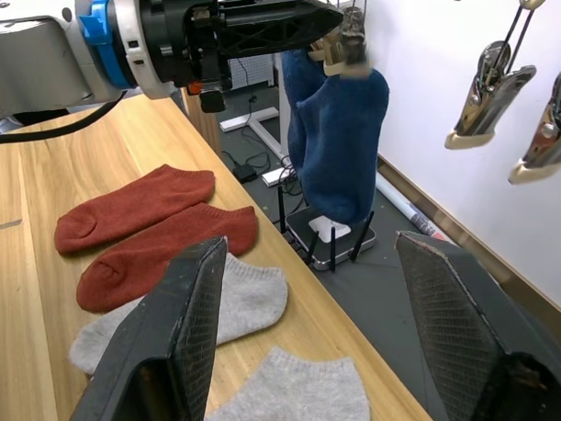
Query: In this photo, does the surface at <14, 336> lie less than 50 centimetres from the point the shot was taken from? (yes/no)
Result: Yes.
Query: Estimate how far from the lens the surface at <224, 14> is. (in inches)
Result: 7.6
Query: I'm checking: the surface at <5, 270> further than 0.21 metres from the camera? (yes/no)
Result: Yes.
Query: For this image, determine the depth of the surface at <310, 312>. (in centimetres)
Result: 33.6
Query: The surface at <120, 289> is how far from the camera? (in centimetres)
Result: 35.6
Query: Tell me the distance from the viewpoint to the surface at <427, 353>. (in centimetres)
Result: 8.5
